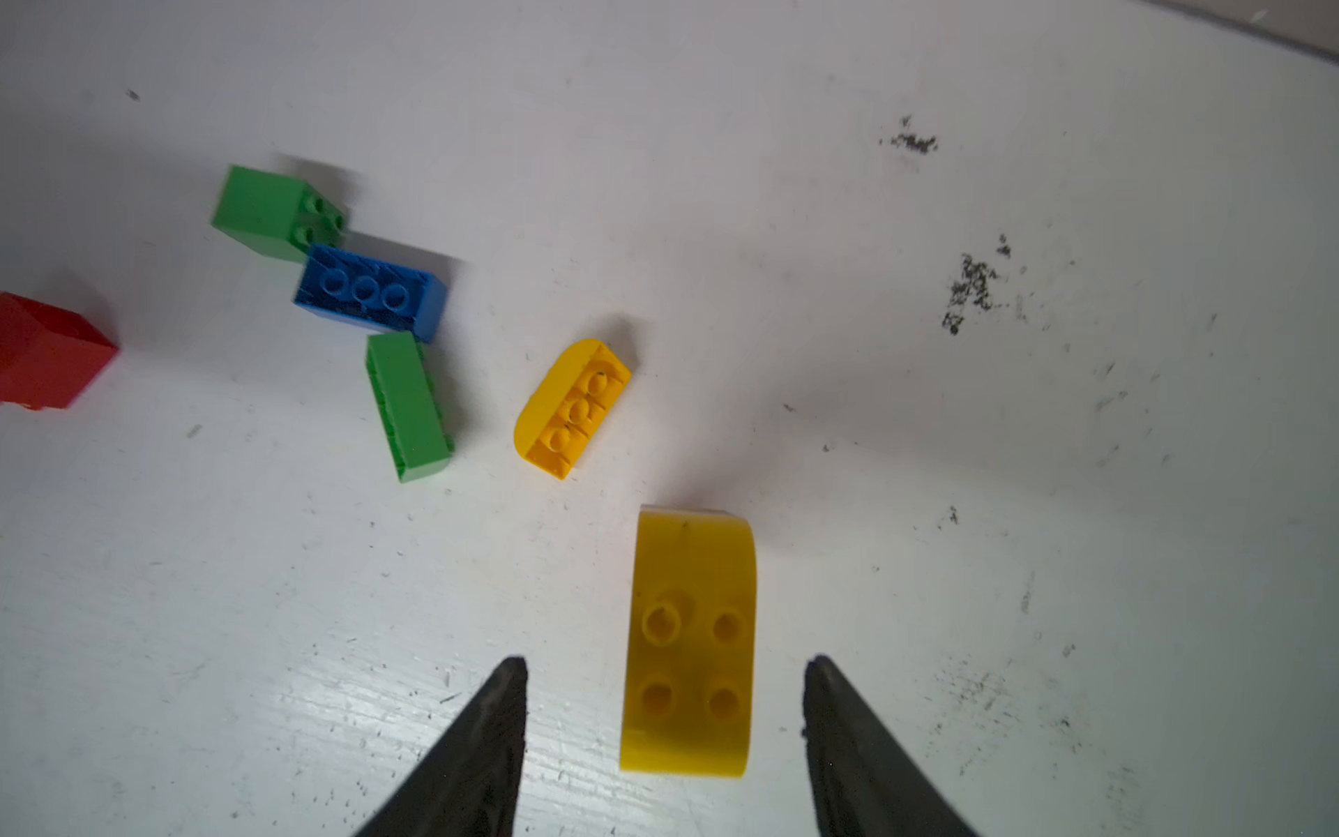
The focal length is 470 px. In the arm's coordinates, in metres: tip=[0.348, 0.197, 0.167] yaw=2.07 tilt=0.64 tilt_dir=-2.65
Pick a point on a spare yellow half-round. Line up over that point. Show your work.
Spare yellow half-round: at (572, 410)
Spot straight below the gripper: (668, 656)
Error right in the picture ≈ -0.048 m
Error up in the picture ≈ 0.076 m
Picture right, in the arm's axes = (cos(yaw), sin(yaw)) = (cos(2.07), sin(2.07)) = (-0.479, 0.878)
Picture up, in the arm's axes = (-sin(yaw), cos(yaw)) = (-0.878, -0.479)
Move = error right × picture right + error up × picture up = -0.048 × (-0.479, 0.878) + 0.076 × (-0.878, -0.479) = (-0.044, -0.079) m
New position = tip + move = (0.348, 0.197) + (-0.044, -0.079) = (0.304, 0.118) m
Length of the move = √((-0.044)² + (-0.079)²) = 0.090 m
Lined up to begin with (within 0.02 m)? 0.090 ≥ 0.02, so no
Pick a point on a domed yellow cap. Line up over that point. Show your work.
Domed yellow cap: at (689, 646)
Spot straight below the gripper: (668, 656)
Error right in the picture ≈ 0.005 m
Error up in the picture ≈ 0.002 m
Picture right, in the arm's axes = (cos(yaw), sin(yaw)) = (cos(2.07), sin(2.07)) = (-0.479, 0.878)
Picture up, in the arm's axes = (-sin(yaw), cos(yaw)) = (-0.878, -0.479)
Move = error right × picture right + error up × picture up = 0.005 × (-0.479, 0.878) + 0.002 × (-0.878, -0.479) = (-0.004, 0.003) m
New position = tip + move = (0.348, 0.197) + (-0.004, 0.003) = (0.344, 0.200) m
Length of the move = √((-0.004)² + 0.003²) = 0.005 m
Lined up to begin with (within 0.02 m)? 0.005 < 0.02, so yes
